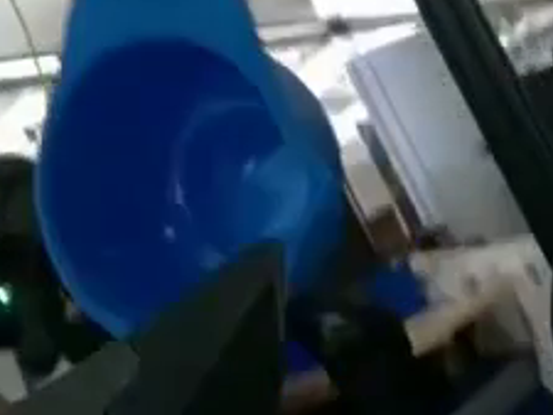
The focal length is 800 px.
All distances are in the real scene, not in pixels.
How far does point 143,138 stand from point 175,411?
134 millimetres

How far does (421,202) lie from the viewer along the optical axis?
4.028 m

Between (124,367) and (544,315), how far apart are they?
2.909 meters

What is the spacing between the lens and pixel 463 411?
2.501 m

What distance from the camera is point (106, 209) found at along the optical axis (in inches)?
7.63

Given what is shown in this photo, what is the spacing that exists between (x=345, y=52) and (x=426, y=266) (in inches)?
60.68

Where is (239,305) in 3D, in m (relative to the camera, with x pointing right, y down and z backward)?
(-0.004, 0.010, -0.085)

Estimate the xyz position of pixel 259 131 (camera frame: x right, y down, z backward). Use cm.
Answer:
(-0.4, -1.8, -19.1)

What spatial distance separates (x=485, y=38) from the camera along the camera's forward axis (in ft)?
1.837

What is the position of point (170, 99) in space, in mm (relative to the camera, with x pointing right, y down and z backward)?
(-24, -26, -188)

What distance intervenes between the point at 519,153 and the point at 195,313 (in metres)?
0.492

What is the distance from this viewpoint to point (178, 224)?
0.199 meters

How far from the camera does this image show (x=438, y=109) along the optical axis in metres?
3.952

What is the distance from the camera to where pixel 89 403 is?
6.6cm

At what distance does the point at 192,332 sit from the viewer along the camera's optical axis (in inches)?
3.07

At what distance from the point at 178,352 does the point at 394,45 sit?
13.479ft

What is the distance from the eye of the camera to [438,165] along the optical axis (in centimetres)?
396.4
